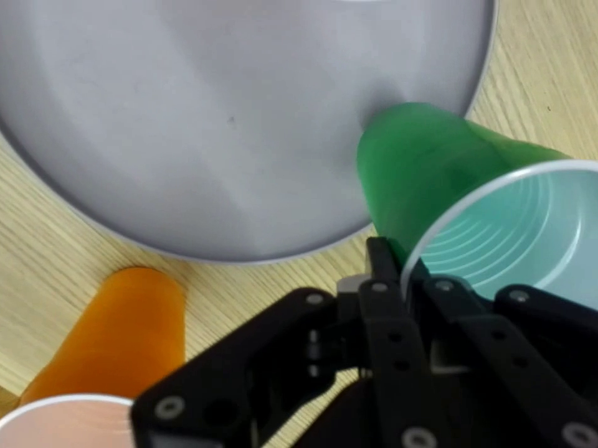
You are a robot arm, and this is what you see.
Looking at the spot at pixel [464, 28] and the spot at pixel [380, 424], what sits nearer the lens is the spot at pixel [380, 424].
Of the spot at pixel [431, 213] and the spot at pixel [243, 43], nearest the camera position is the spot at pixel [431, 213].
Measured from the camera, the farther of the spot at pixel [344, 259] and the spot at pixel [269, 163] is the spot at pixel [344, 259].
